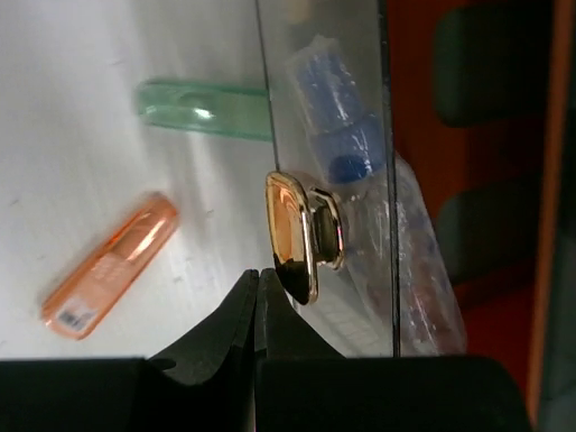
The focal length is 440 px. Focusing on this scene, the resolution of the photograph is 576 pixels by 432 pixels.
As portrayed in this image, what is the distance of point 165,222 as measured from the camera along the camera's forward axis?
0.737ft

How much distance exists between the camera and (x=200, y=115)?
218 millimetres

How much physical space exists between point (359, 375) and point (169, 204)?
20.7 centimetres

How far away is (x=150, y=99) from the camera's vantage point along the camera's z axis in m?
0.21

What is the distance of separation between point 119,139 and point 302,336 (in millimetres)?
163

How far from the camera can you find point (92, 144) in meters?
0.21

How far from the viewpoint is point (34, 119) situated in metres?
0.20

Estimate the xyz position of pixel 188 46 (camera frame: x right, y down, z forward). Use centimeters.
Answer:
(-4.8, -8.2, 21.5)

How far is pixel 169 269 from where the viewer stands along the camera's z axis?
24.1cm

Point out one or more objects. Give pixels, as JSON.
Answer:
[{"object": "short green see-through tube", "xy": [202, 109]}, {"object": "clear see-through drawer", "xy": [326, 62]}]

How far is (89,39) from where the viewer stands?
0.644ft

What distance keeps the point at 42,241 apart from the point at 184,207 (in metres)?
0.07

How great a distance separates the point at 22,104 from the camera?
0.19 m

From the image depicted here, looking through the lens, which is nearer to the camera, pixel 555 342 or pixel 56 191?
pixel 555 342

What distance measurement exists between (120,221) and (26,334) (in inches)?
2.93

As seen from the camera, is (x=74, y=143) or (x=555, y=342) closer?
(x=555, y=342)

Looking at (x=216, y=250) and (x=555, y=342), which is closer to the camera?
(x=555, y=342)

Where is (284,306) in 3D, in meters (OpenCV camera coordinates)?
(-0.001, 0.022, 0.106)
